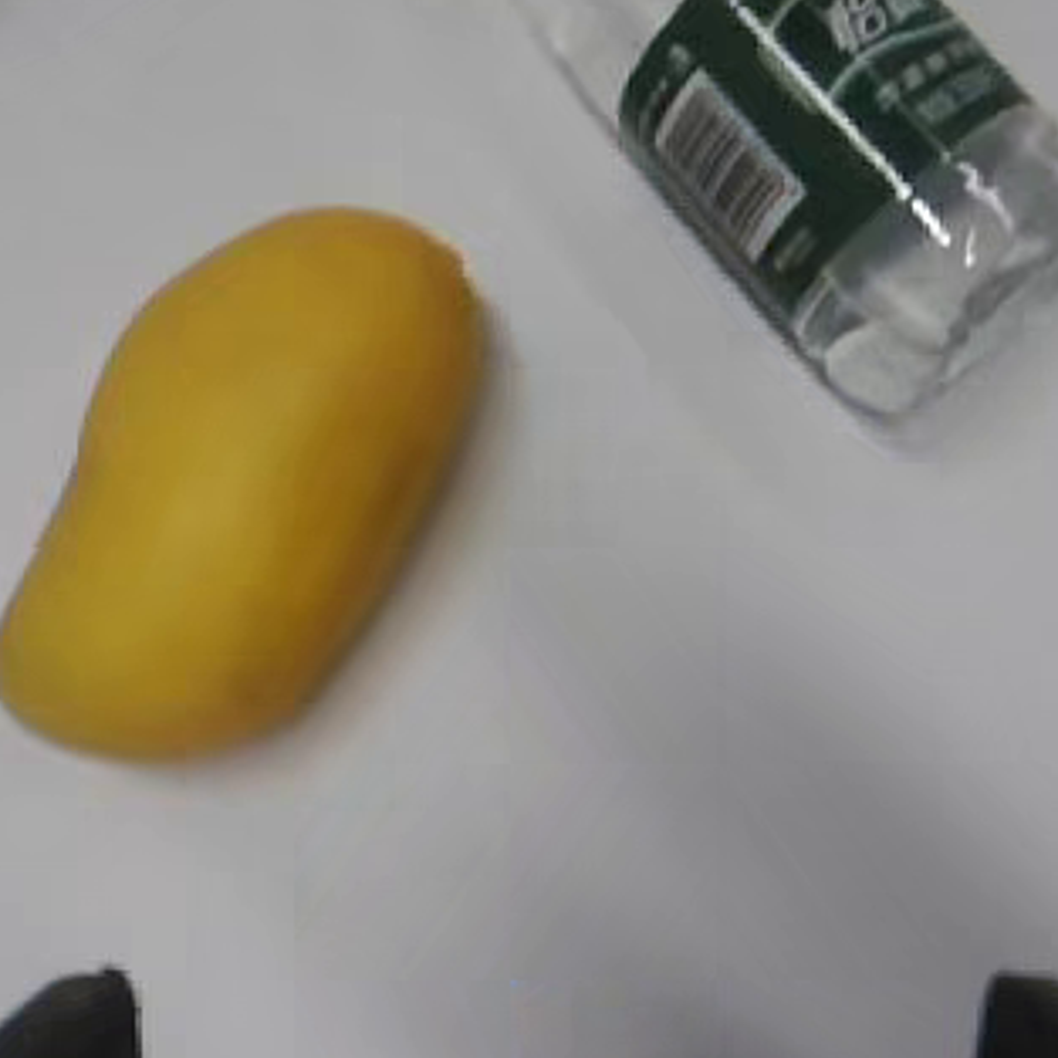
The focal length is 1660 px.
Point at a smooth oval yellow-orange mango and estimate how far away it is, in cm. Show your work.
Position in the image: (282, 407)
Opposite edges: (115, 754), (374, 218)
Span in the image = sqrt((374 - 115)**2 + (754 - 218)**2) = 595 px
Physical span ~ 11.0 cm
Depth = focal length * physical span / span in the image = 1660 * 11.0 / 595 = 30.7 cm
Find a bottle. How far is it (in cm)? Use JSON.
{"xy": [843, 143], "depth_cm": 29.2}
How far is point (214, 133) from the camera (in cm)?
35.8
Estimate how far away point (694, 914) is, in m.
0.330
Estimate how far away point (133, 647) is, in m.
0.297
